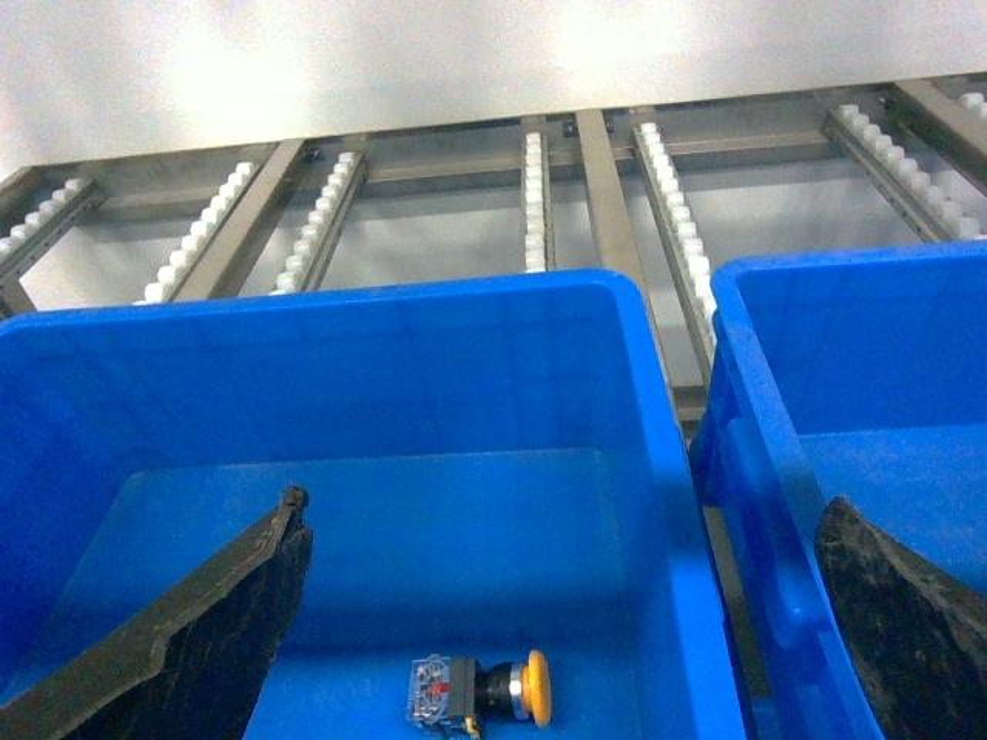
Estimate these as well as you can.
Prompt: For a straight-on approach to the yellow button at [481, 689], what lateral and vertical repositioning does the gripper need first?
Response: 2.5 cm left and 25.2 cm down

Prompt: What's the lateral misalignment of the blue box at [656, 463] relative to the jaws?
Response: 5.8 cm right

Prompt: would 20 cm of forward travel leave the gripper short of the yellow button at [481, 689]
True or false?
Response: False

Prompt: find the forward offset of the blue box at [656, 463] from the fingertips along the gripper's axis
Response: ~15.5 cm

